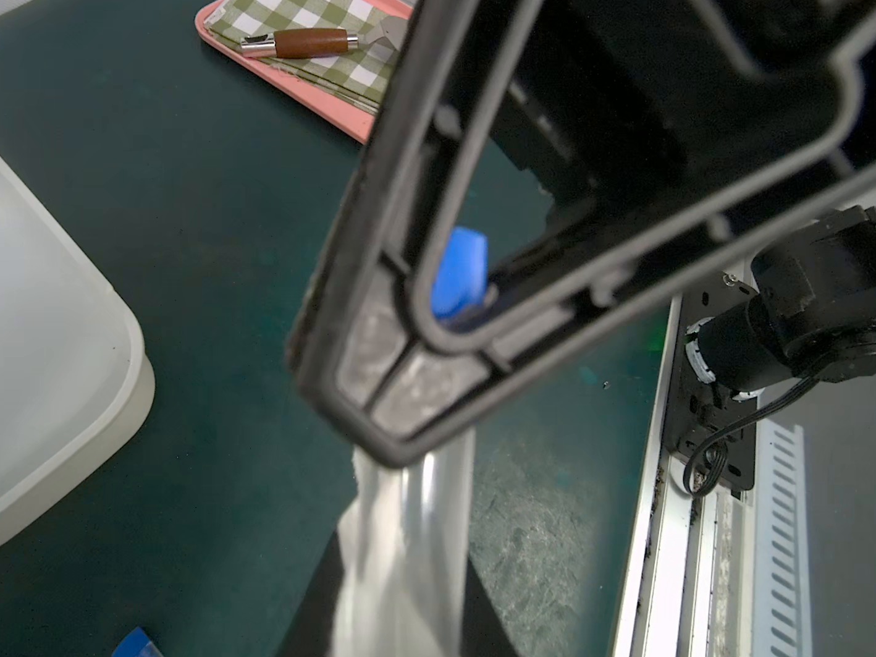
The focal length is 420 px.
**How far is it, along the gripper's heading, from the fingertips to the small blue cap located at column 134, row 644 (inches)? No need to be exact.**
~2 in

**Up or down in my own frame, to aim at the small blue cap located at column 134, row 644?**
down

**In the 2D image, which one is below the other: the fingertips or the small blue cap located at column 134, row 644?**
the small blue cap located at column 134, row 644

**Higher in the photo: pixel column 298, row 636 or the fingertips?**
the fingertips

